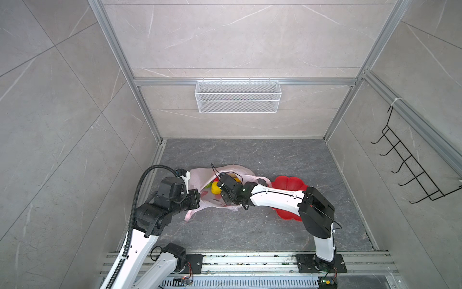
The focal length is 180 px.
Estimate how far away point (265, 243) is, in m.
0.807
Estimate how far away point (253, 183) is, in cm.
64.9
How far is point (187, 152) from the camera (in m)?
1.158
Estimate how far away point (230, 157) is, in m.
1.130
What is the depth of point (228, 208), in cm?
75.7
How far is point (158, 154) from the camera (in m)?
1.179
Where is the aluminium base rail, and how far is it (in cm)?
(192, 266), 74.1 cm
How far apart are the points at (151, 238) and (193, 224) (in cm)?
44.9
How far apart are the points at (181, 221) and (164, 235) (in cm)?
9.2
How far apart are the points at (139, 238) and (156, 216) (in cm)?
6.0
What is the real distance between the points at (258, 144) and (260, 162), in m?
0.154
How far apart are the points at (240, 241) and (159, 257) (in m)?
0.355
